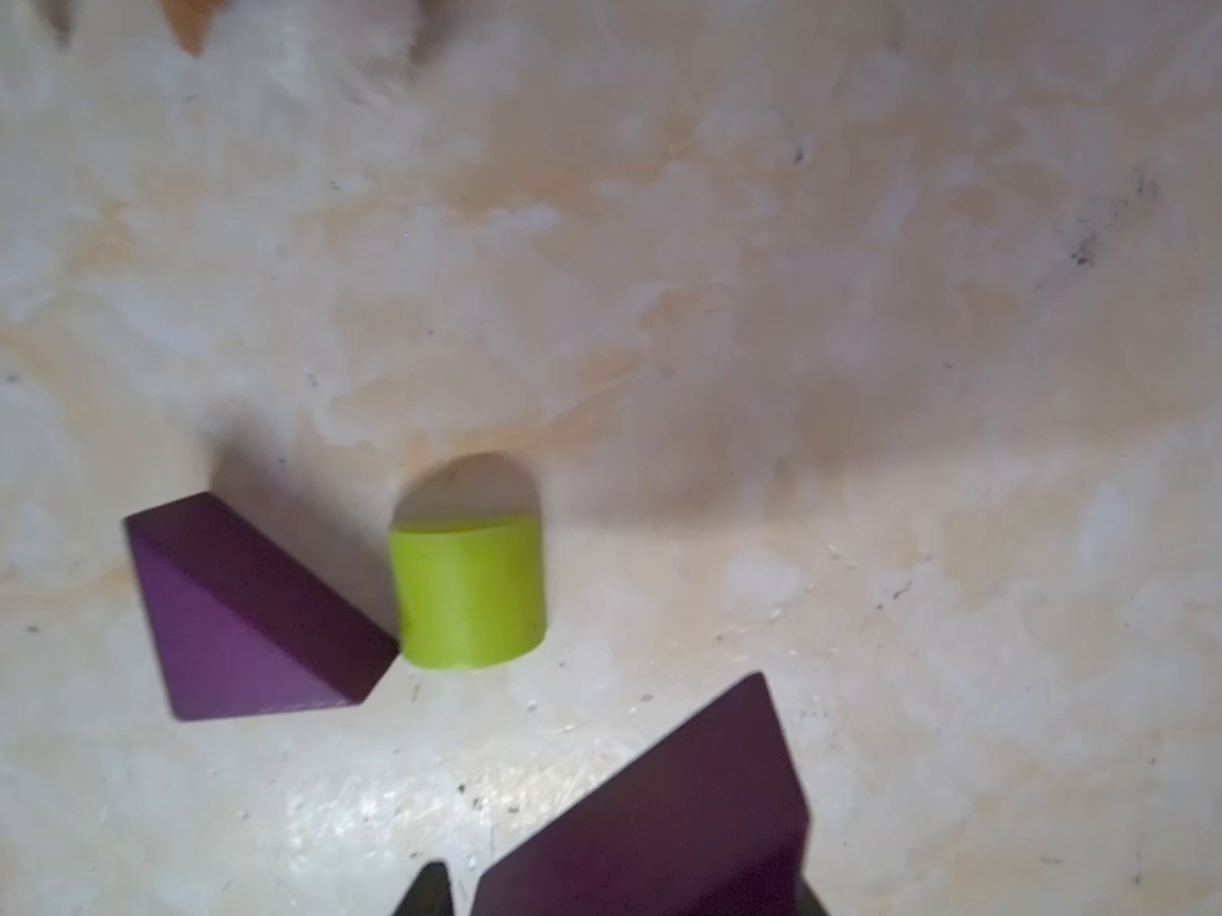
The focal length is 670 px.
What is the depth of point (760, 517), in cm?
16.0
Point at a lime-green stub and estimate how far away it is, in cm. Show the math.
Position in the image: (471, 592)
Endpoints: (464, 519), (473, 667)
Size in pixels = √((473 - 464)² + (667 - 519)²) = 148 px
Real size ≈ 3.1 cm
Depth = focal length · real size / size in pixels = 670 · 3.1 / 148 = 14.0 cm
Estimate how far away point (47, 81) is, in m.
0.146
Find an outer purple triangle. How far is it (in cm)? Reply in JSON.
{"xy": [683, 871], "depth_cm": 8.3}
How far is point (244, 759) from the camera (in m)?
0.176
